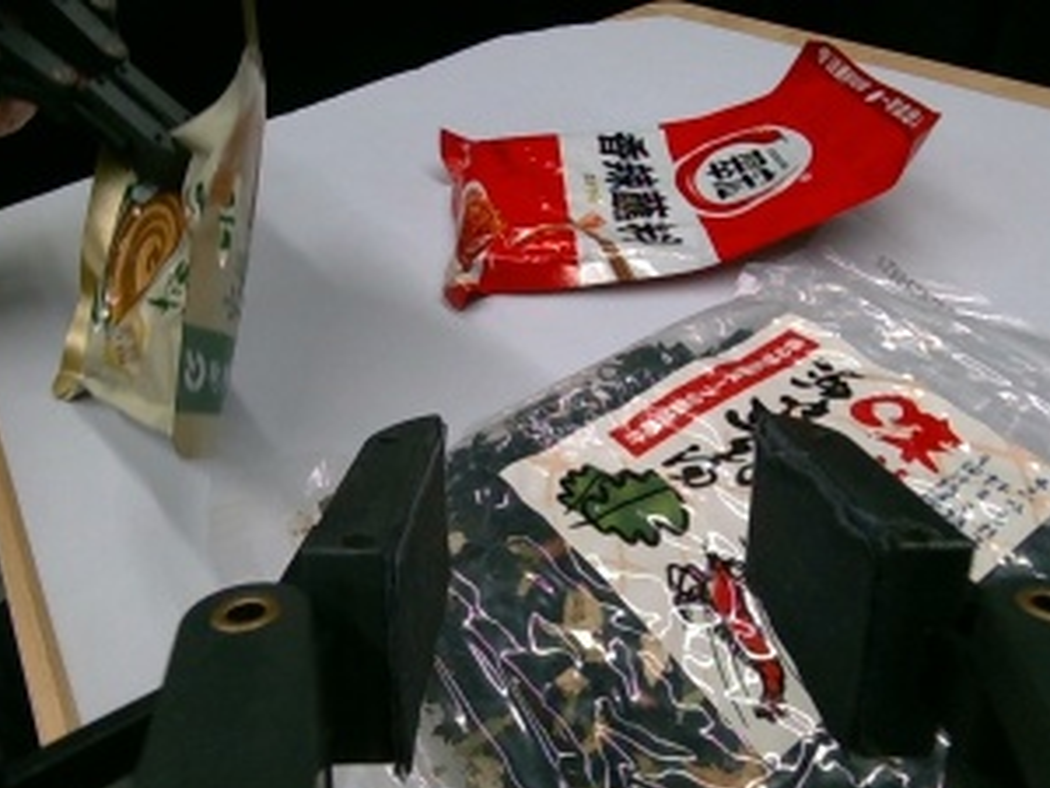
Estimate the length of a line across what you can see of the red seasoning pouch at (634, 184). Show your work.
True span: about 20.3 cm
Endpoints: (455, 228), (934, 112)
Span in pixels = sqrt((934 - 455)^2 + (228 - 112)^2) = 493 px
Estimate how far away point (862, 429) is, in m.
0.216
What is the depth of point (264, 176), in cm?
44.0
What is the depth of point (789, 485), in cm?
9.0
